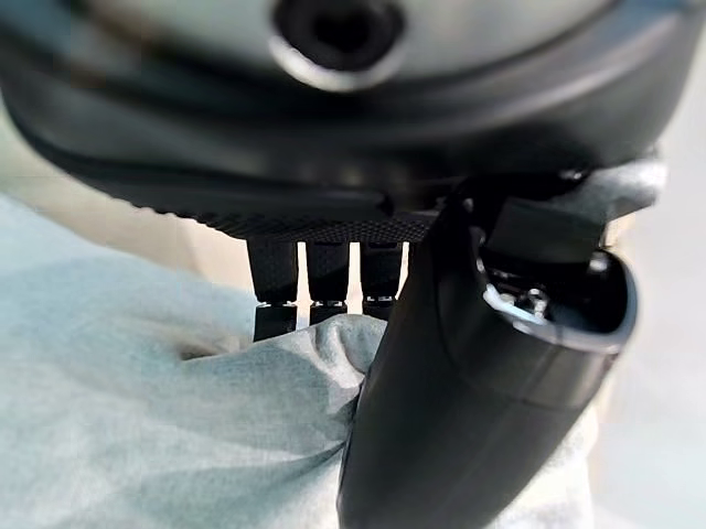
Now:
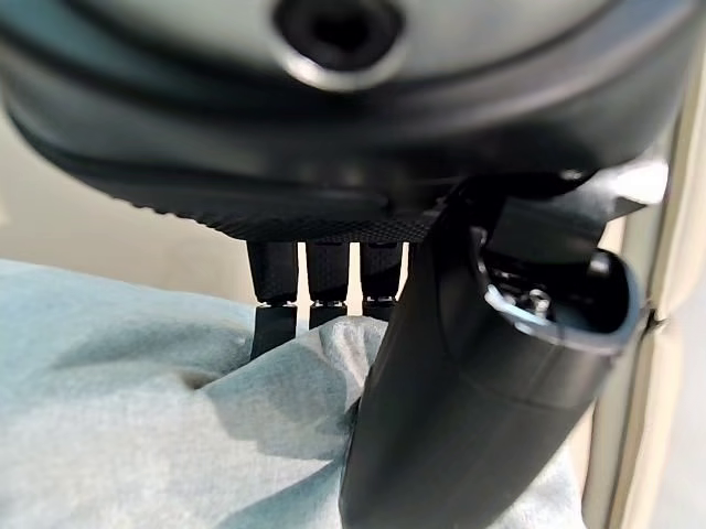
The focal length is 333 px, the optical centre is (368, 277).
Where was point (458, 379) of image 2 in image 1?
on the gripper
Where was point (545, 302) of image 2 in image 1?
on the gripper
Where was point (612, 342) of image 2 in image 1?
on the gripper
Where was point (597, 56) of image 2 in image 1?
on the gripper
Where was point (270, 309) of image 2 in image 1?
on the gripper
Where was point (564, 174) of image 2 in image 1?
on the gripper
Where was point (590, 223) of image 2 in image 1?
on the gripper
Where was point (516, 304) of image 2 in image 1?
on the gripper
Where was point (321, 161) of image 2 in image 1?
on the gripper
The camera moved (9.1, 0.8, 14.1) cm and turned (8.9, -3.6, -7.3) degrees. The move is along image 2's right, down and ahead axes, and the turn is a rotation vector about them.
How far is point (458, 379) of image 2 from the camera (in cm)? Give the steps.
In image 1: it moves with the camera, so can't triangulate
Estimated depth ≈ 7.2 cm
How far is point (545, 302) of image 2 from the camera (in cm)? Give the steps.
In image 1: it moves with the camera, so can't triangulate
Estimated depth ≈ 6.6 cm
